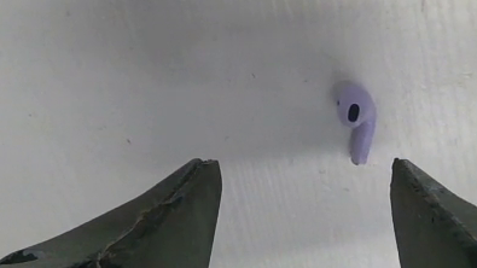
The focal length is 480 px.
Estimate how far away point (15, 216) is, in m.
0.193
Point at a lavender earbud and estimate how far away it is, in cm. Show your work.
Pixel: (356, 109)
Edges: (351, 82), (366, 161)
Span in the image = √((366 - 351)² + (161 - 82)²) = 80 px
Actual span ≈ 3.1 cm
Depth = focal length · actual span / span in the image = 480 · 3.1 / 80 = 18.6 cm
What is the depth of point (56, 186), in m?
0.188
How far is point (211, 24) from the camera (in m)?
0.169
